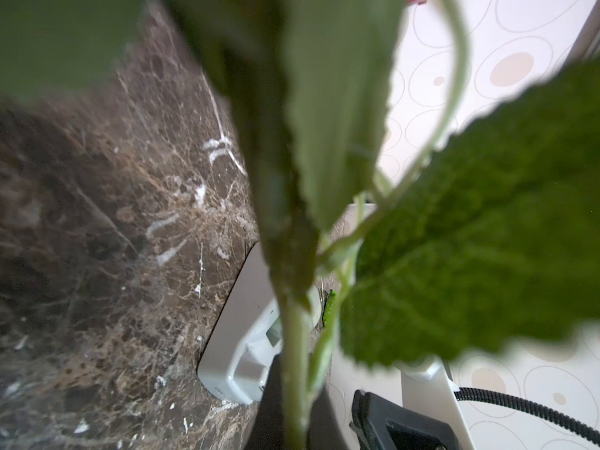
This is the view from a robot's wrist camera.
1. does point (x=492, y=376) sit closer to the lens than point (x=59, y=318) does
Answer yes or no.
no
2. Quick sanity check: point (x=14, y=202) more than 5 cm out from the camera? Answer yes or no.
yes
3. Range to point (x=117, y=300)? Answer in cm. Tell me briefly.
It's 11.5 cm away.
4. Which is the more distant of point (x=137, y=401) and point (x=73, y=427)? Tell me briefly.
Point (x=137, y=401) sits farther back.
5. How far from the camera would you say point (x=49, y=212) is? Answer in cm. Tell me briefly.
I'd estimate 9.1 cm.
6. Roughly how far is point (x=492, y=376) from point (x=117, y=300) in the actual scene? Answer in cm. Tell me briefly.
About 69.1 cm apart.
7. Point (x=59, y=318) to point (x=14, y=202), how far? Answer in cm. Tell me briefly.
I'd say 4.3 cm.
